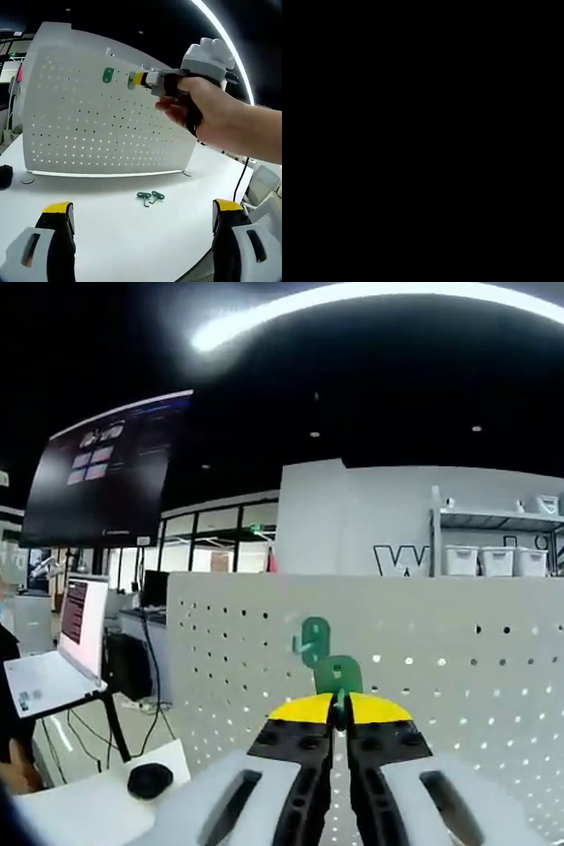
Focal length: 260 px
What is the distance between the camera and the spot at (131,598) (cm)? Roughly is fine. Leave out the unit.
345
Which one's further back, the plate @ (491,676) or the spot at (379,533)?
spot at (379,533)
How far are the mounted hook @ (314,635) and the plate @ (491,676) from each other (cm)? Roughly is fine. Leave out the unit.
15
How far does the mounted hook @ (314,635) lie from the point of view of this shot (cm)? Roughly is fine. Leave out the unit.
21
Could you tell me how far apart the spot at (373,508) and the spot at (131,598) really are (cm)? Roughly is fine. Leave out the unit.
362
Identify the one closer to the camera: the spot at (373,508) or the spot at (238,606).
spot at (238,606)
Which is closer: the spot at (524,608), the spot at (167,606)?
spot at (524,608)
